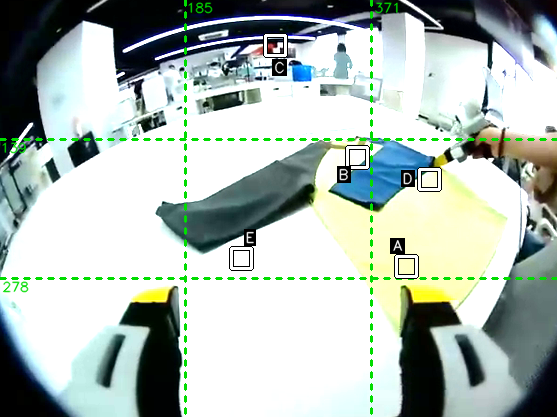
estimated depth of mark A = 19 cm.
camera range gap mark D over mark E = 10 cm.
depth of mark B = 40 cm.
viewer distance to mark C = 497 cm.
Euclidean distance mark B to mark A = 28 cm.
